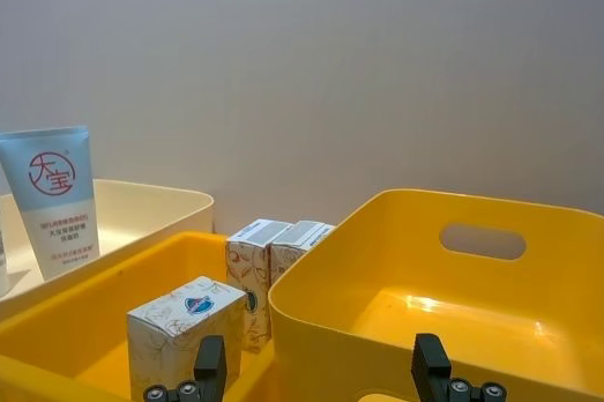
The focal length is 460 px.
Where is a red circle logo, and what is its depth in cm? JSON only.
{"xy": [51, 169], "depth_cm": 39.5}
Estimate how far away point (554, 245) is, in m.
0.417
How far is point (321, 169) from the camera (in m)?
0.510
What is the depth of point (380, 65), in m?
0.448
